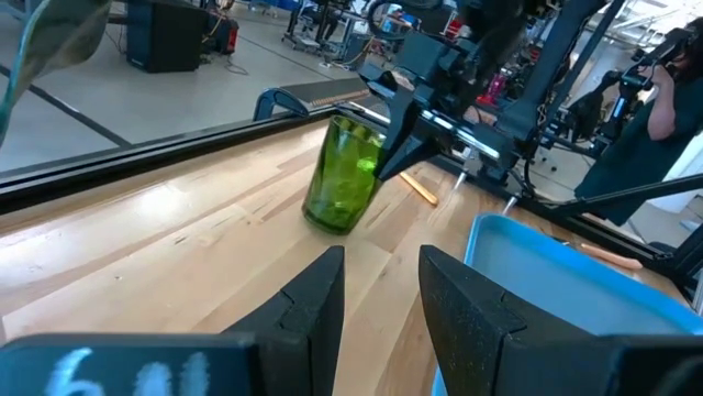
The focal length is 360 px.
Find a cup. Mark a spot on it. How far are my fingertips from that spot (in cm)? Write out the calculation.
Where the fingertips would meet: at (386, 263), depth ≈ 11.0 cm
Cup: at (346, 174), depth ≈ 37.4 cm
Ahead = object depth - fingertip depth = 37.4 - 11.0 = 26.4 cm
Right of the fingertips ≈ -1.8 cm
Down from the fingertips ≈ -4.7 cm
Straight-line distance = √(ahead² + right² + down²) = √(26.4² + (-1.8)² + (-4.7)²) = 26.9 cm
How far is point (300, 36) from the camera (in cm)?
614.8
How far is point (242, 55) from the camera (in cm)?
458.7
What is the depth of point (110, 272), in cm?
27.1
